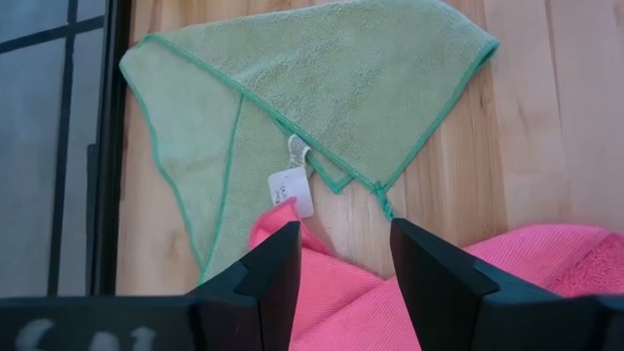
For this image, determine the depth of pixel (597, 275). 0.221 metres.
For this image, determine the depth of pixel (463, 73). 0.257 metres.
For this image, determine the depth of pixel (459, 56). 0.258 metres.
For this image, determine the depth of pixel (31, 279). 1.640 metres.
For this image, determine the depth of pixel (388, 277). 0.269 metres.
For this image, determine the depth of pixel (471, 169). 0.260 metres.
